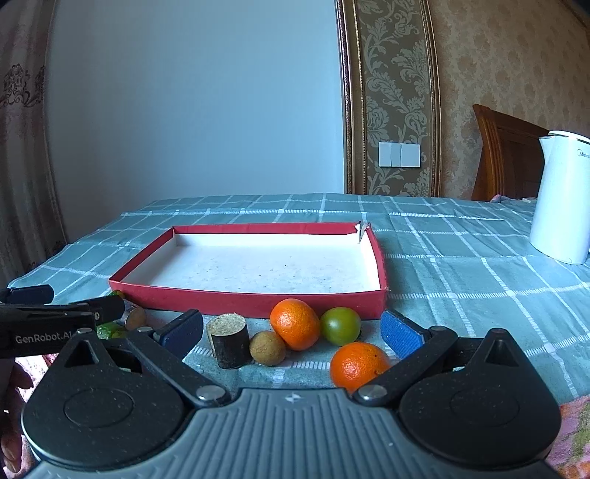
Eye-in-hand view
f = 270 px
The camera is separated from the red tray seen at <254, 302> by 25.6 centimeters.
The segment joining the red tray seen at <254, 302> and the green tomato seen at <340, 325> has a length of 8.5 centimeters.
From the lens, the point at <405, 327> is about 10.0 centimeters away.
The point at <479, 275> lies at a distance from the point at <502, 198> of about 86.4 centimeters.
Along the camera's viewing axis, the green tomato seen at <340, 325> is 21.8 centimeters out.
Between the point at <496, 265> and the point at <280, 52>, the lens is nearest to the point at <496, 265>.
The distance between the lens and the point at <502, 198> is 88.0 centimeters.
